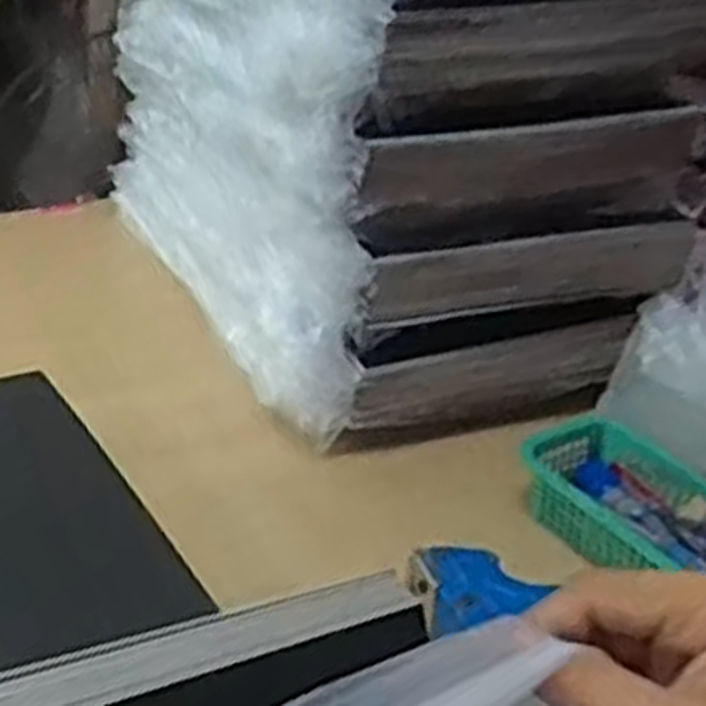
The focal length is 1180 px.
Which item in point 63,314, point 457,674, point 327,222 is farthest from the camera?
point 63,314

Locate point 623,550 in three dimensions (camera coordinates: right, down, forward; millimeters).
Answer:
(162, 118, 759)

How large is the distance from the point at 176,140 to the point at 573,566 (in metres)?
0.483

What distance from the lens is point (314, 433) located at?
2.743 ft

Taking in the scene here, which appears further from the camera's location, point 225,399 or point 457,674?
point 225,399

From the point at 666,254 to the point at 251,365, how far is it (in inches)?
12.75

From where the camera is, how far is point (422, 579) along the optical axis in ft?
2.222

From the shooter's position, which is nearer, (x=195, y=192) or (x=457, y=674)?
(x=457, y=674)

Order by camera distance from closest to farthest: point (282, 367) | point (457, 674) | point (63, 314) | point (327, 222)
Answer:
point (457, 674) < point (327, 222) < point (282, 367) < point (63, 314)

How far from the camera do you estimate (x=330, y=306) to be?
78.9 centimetres

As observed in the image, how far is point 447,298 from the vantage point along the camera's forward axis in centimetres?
82.5

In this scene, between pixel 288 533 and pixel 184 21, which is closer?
pixel 288 533

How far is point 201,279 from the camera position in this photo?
1002 mm

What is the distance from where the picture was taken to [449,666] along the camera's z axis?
0.340 meters

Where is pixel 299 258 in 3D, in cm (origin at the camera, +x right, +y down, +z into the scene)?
(-3.6, -6.5, 80.1)

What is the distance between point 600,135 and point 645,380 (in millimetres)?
175

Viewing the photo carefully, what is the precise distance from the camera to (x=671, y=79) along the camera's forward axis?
2.818ft

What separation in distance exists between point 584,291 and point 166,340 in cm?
31.8

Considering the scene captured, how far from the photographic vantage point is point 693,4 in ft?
2.638

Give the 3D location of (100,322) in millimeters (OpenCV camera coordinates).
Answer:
(-201, -24, 931)

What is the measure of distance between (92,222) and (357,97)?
495 millimetres

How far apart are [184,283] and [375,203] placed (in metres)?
0.314

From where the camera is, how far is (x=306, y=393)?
825 millimetres
